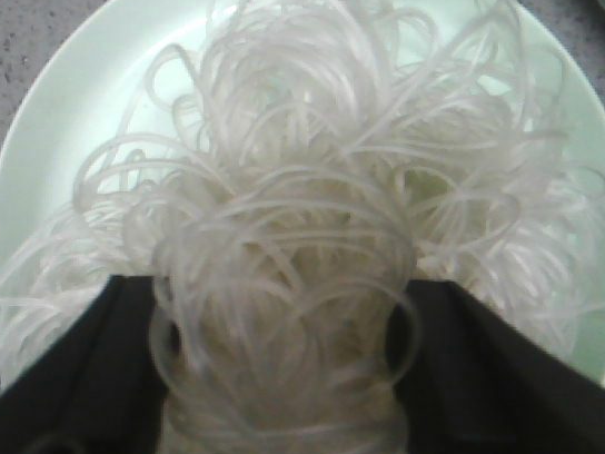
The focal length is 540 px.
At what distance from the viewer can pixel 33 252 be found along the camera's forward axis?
153 mm

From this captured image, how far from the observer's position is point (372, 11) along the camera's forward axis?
0.171 meters

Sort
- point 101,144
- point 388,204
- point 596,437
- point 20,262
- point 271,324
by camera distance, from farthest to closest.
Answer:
point 101,144, point 20,262, point 388,204, point 271,324, point 596,437

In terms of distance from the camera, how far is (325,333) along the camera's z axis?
0.108 meters

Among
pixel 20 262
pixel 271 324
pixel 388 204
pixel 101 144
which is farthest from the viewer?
pixel 101 144

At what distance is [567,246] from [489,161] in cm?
3.3

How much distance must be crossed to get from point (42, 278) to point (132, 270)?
29 mm

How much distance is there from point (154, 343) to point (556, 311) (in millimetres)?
108

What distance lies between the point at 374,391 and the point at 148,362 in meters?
0.043

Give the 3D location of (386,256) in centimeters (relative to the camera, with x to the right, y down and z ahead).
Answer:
(1.9, 0.6, 12.3)

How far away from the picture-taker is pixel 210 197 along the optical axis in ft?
0.424

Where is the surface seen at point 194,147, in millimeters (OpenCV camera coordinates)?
(-34, -25, 168)

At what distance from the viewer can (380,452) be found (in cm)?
10.3

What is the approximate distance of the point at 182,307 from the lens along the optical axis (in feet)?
0.338

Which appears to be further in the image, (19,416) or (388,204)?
(388,204)

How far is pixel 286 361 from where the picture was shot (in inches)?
4.17

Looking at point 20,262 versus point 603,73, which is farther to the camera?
point 603,73

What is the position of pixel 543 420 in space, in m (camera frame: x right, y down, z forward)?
(0.031, 0.025, 0.074)

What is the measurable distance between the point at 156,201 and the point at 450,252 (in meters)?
0.075

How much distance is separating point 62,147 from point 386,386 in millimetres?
127

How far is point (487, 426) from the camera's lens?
0.258ft

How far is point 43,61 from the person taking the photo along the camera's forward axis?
19.1cm

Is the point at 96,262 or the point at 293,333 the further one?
the point at 96,262
